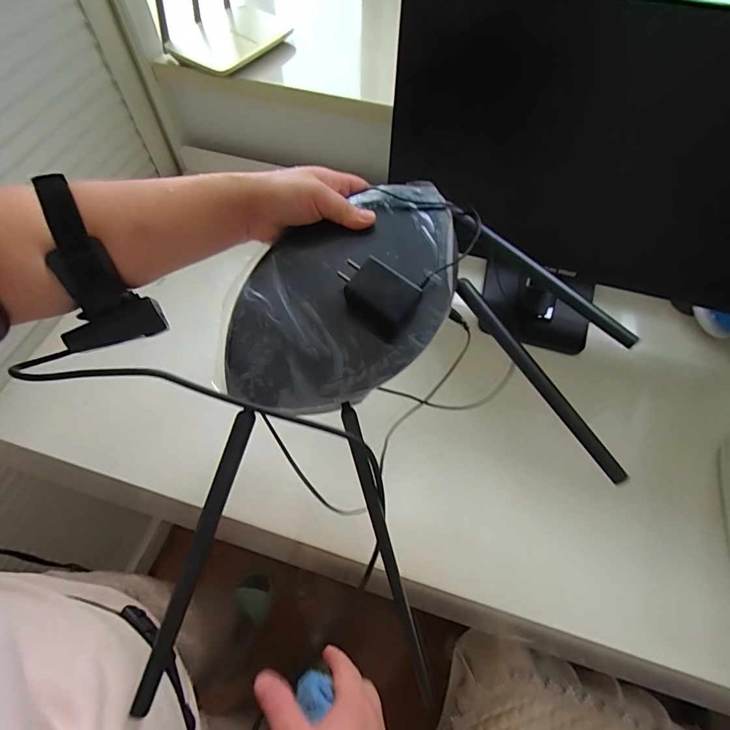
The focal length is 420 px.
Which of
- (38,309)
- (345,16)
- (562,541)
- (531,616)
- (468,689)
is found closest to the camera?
(38,309)

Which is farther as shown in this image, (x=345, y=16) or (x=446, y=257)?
(x=345, y=16)

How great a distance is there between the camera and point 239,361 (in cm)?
31.7

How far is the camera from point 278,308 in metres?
0.33

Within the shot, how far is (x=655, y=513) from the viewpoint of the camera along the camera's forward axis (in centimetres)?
51.4

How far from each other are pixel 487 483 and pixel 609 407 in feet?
0.74

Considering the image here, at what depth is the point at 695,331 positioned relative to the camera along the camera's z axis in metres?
0.64

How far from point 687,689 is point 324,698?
0.37m

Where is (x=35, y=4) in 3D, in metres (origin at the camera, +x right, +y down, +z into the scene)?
(-0.409, -0.447, 0.517)

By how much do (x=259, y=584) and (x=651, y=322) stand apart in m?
1.09

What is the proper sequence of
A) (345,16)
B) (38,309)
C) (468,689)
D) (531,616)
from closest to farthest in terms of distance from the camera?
(38,309) → (531,616) → (468,689) → (345,16)

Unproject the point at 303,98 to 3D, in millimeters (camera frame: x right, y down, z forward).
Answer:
(-94, -409, 637)

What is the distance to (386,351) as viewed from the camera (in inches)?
12.60

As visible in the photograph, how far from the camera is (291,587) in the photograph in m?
1.12

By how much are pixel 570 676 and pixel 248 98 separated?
1049 millimetres

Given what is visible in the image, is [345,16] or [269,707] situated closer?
[269,707]

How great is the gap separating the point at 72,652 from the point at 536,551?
0.45 metres

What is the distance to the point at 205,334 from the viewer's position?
2.012 ft

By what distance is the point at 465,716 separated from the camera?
629 millimetres

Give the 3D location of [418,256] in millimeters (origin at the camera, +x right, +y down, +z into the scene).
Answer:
(44, -90, 346)

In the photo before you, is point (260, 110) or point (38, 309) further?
point (260, 110)

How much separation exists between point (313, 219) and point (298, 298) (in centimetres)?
7.0

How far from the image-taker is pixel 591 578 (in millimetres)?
476
